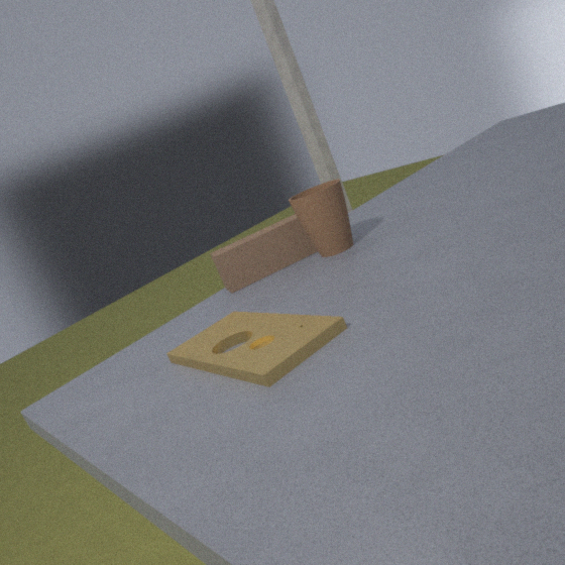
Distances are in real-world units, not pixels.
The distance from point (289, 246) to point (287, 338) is 35.8 cm.
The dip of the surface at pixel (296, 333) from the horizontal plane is 0°.
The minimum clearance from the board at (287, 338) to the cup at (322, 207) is 19.5 cm.
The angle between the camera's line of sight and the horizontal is 15°.
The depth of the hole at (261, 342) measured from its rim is 0.6 cm.
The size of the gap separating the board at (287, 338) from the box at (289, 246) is 15.1 cm.
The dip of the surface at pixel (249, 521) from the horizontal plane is 0°.
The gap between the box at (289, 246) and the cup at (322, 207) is 0.8 cm.
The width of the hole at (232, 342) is 5.0 cm.
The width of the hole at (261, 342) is 2.9 cm.
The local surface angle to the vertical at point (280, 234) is 0°.
